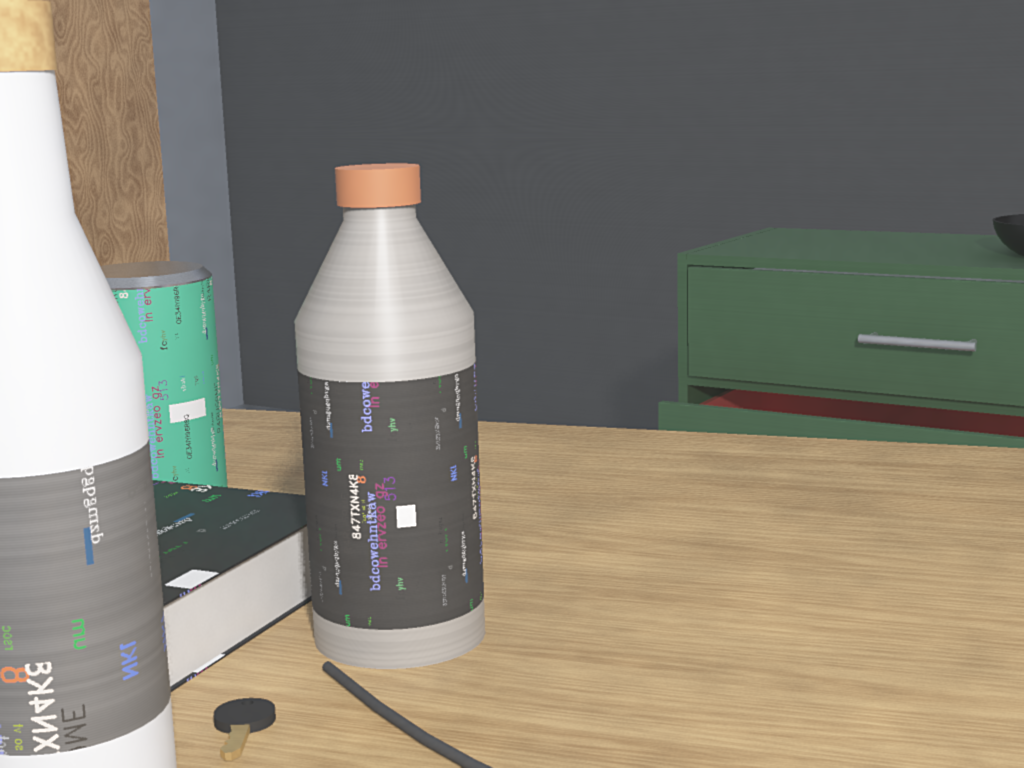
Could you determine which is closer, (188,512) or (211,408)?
(188,512)

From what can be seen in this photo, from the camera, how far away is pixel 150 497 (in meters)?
0.404

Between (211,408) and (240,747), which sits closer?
(240,747)

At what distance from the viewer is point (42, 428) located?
1.219 feet

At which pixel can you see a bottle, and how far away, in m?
(390, 436), 0.519 m

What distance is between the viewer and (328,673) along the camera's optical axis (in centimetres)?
53.0

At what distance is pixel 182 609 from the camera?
0.529 metres

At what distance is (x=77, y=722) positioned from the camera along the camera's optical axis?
0.389m

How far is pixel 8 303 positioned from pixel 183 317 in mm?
316

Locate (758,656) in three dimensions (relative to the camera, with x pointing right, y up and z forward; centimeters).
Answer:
(8.9, -9.8, 53.8)

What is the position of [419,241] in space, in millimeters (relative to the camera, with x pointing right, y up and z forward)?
(-33, 50, 527)

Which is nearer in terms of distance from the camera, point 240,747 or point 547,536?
point 240,747

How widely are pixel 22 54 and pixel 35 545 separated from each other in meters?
0.123

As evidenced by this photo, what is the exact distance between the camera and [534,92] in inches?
165.59

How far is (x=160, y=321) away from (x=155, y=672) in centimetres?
29.9

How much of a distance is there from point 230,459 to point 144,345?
0.166 metres

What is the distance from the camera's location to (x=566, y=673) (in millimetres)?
528

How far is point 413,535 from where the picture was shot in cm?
52.7
